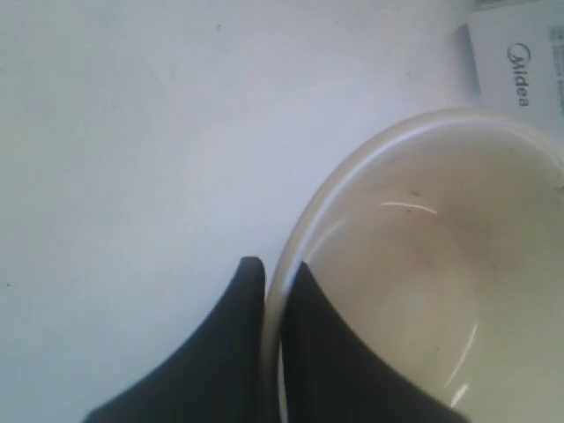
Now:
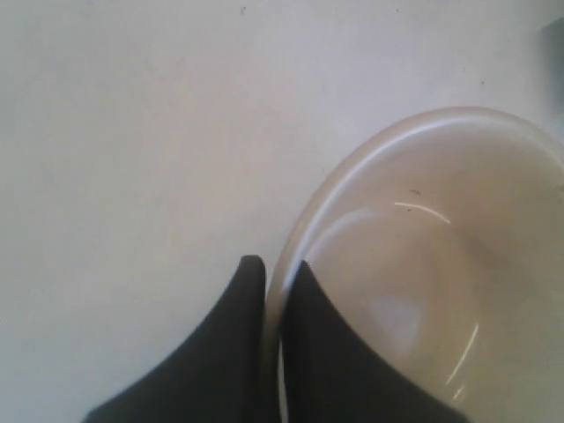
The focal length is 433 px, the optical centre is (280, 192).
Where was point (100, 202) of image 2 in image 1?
[118, 185]
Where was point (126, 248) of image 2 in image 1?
[139, 219]
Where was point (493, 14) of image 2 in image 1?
[419, 26]
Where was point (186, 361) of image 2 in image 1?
on the gripper
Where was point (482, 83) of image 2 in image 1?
[412, 81]
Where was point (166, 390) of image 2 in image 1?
on the gripper
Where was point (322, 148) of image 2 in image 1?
[287, 138]
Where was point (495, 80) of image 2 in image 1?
[423, 79]
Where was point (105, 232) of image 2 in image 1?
[123, 208]
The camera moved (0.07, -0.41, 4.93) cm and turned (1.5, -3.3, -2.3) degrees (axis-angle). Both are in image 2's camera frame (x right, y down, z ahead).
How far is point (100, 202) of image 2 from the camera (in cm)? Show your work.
In image 1: (118, 185)
Lens distortion: small
Without the rotation = (118, 185) rotated by (-1.5, 3.3, 2.3) degrees = (146, 190)
Disparity in x = 146 - 100 = 46 px
Pixels from centre = 146 - 280 = -134 px
Depth = (focal length * move right - pixels from centre * move ahead) / disparity = (433 * 0.07 - (-134) * 4.93) / 46 = (30.31 - (-660.62)) / 46 = 690.93 / 46 = 15.0 cm
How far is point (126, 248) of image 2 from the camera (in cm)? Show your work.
In image 1: (139, 219)
Lens distortion: small
Without the rotation = (139, 219) rotated by (-1.5, 3.3, 2.3) degrees = (165, 225)
Disparity in x = 165 - 126 = 39 px
Pixels from centre = 165 - 280 = -115 px
Depth = (focal length * move right - pixels from centre * move ahead) / disparity = (433 * 0.07 - (-115) * 4.93) / 39 = (30.31 - (-566.95)) / 39 = 597.26 / 39 = 15.3 cm
